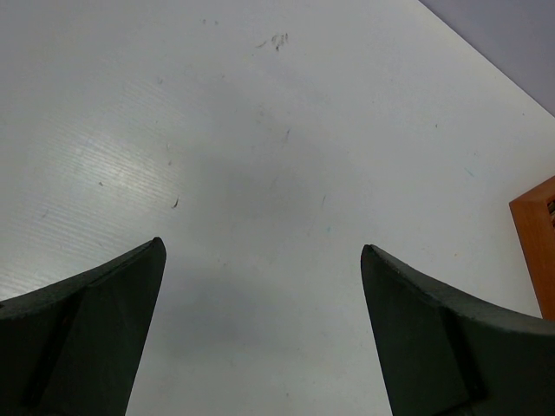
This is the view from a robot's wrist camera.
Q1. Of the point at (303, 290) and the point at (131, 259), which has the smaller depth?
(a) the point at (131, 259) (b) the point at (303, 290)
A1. (a) the point at (131, 259)

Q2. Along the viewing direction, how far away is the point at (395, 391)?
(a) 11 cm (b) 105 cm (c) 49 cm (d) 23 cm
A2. (a) 11 cm

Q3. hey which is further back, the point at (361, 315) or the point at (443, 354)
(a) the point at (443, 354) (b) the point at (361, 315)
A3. (b) the point at (361, 315)

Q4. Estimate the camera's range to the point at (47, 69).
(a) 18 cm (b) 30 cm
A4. (b) 30 cm

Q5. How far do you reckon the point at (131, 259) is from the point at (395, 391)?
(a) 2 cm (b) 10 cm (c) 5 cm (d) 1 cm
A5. (b) 10 cm

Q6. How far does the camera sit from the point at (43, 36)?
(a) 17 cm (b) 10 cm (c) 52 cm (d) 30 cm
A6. (d) 30 cm

